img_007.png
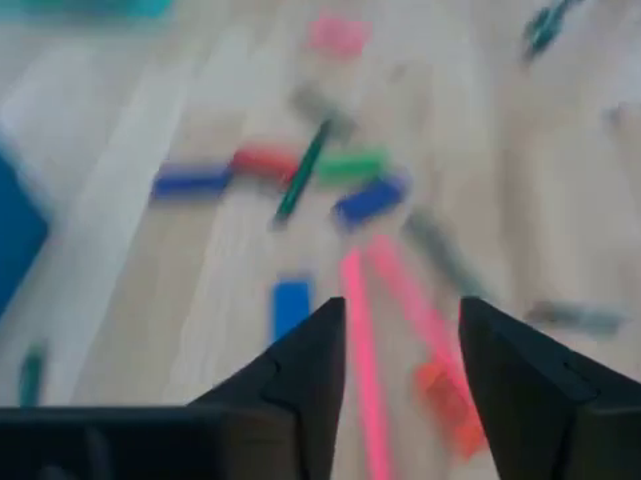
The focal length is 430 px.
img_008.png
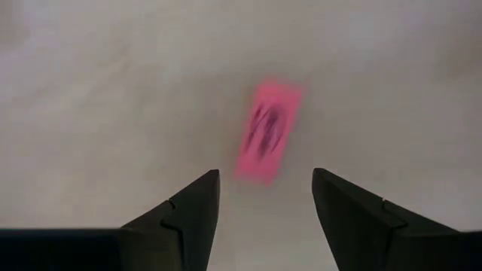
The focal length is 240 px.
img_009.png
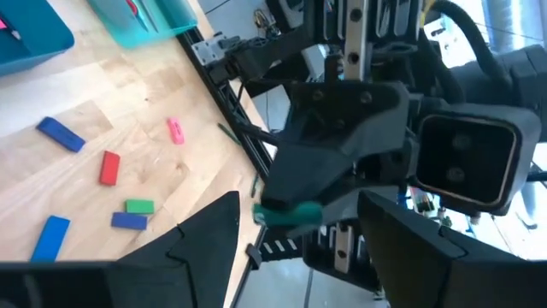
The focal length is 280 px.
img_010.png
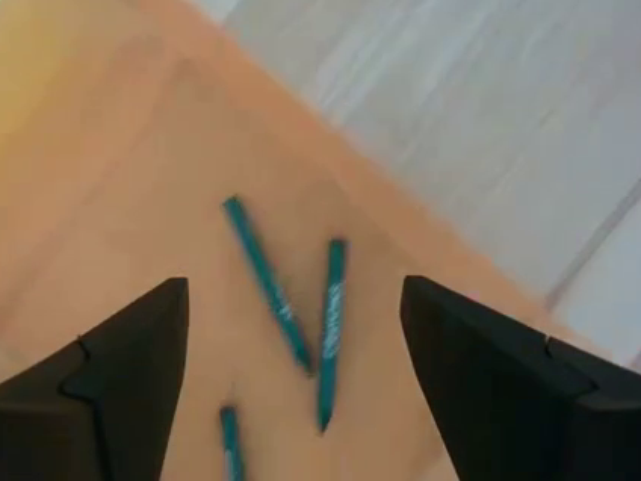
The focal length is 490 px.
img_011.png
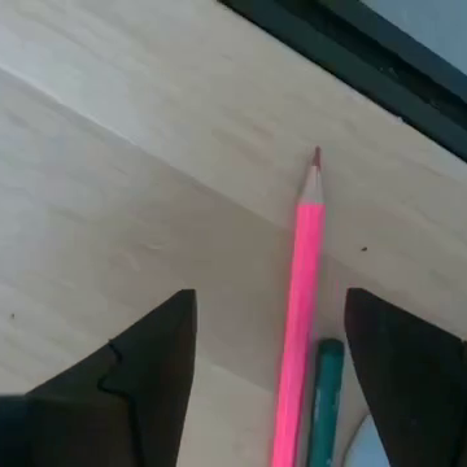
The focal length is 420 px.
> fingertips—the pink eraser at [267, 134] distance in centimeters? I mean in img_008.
2.6 cm.
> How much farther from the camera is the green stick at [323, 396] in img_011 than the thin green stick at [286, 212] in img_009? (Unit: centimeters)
3.4 cm.
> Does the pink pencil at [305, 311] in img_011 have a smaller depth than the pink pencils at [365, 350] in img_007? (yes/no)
Yes.
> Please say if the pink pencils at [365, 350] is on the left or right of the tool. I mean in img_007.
Left.
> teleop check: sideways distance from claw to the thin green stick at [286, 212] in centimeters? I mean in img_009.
0.6 cm left.
